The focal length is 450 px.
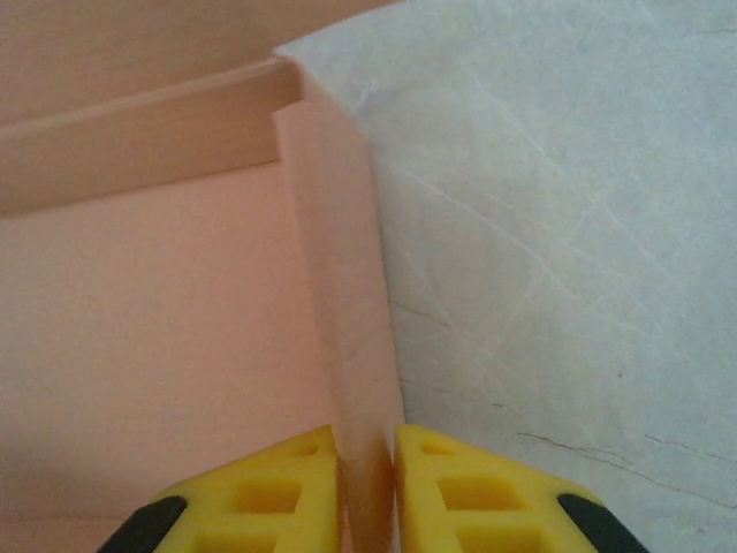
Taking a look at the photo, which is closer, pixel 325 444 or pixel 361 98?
pixel 325 444

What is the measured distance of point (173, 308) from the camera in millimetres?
125

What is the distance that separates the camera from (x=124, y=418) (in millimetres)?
133

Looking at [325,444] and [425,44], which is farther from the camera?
[425,44]

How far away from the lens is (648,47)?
97mm

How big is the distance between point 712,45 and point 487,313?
0.074 meters

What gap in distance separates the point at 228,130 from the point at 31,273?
82 millimetres

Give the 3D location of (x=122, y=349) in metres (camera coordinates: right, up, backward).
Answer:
(-0.070, -0.021, -0.130)

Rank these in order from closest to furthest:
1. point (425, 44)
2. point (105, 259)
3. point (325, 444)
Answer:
1. point (325, 444)
2. point (425, 44)
3. point (105, 259)

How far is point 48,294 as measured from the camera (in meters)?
0.134

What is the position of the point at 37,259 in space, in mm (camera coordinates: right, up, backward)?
(-98, 5, -134)

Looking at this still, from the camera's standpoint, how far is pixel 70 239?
131 mm

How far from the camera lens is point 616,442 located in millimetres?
108

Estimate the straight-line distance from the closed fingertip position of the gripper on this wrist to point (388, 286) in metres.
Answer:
0.040

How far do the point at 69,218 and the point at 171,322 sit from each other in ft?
0.143

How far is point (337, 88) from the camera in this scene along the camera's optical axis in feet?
0.368

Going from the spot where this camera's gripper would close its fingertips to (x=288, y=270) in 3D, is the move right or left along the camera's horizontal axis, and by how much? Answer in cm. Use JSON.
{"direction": "left", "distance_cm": 2.1}

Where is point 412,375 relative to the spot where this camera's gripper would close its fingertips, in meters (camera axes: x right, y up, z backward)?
(0.011, 0.010, -0.024)

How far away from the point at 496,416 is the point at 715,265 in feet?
0.196

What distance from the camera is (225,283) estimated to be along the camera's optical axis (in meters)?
0.121

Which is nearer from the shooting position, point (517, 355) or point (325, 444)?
point (325, 444)

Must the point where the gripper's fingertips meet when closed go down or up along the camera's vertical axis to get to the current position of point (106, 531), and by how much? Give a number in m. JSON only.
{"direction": "down", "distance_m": 0.042}

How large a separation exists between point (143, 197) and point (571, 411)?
12.5cm

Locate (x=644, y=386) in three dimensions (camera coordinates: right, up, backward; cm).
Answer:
(6.6, -2.5, -10.5)

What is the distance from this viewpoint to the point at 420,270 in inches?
4.46

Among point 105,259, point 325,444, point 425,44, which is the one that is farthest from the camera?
point 105,259

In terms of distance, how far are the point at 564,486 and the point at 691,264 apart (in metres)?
0.065
